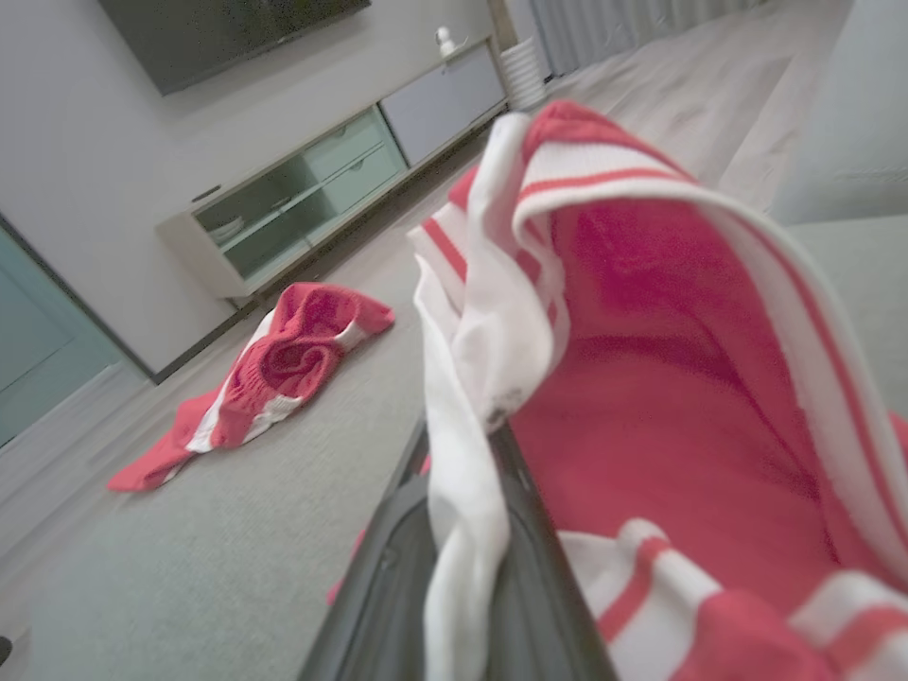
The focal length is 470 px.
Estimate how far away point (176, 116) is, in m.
1.826
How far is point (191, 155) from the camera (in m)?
1.883
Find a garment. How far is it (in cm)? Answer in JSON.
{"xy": [327, 318], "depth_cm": 39.5}
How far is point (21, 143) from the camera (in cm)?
152.5
